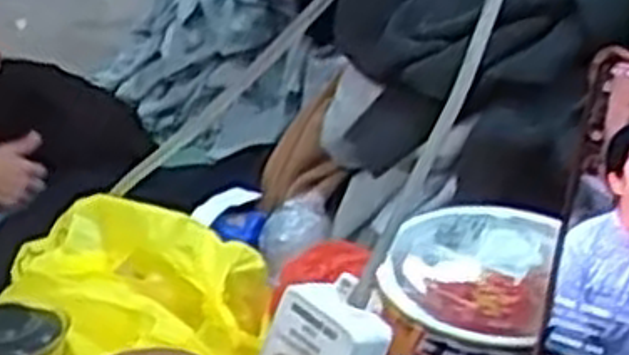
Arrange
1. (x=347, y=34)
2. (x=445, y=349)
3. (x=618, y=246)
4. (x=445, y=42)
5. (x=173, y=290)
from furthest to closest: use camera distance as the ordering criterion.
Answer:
1. (x=347, y=34)
2. (x=445, y=42)
3. (x=173, y=290)
4. (x=445, y=349)
5. (x=618, y=246)

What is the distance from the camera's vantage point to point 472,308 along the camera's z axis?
0.716 m

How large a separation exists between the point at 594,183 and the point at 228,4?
8.035ft

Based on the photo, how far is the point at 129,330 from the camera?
76.9 cm

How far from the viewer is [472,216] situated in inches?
31.25

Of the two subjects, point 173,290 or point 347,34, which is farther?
point 347,34

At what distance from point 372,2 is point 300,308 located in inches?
18.03

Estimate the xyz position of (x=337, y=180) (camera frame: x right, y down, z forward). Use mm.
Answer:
(21, 2, 1092)

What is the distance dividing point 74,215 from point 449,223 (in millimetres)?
284

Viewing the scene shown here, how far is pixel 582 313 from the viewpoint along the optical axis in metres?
0.554

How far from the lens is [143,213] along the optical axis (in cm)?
83.0

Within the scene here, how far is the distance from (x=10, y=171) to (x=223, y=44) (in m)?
1.272

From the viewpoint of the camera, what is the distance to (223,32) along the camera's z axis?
9.706ft

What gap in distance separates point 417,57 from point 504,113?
11.1 cm

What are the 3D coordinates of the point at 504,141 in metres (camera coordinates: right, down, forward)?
(0.137, -0.026, 0.865)

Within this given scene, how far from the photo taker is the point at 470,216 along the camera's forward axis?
79.8 cm

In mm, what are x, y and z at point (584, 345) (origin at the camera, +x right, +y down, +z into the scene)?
(125, 78, 552)

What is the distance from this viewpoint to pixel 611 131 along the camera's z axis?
54.7cm

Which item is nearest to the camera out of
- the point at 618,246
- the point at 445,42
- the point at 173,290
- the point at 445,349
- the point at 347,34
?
the point at 618,246

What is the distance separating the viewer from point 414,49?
947 millimetres

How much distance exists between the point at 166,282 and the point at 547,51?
31.6 centimetres

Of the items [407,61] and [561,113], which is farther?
[407,61]

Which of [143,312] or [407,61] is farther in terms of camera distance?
[407,61]
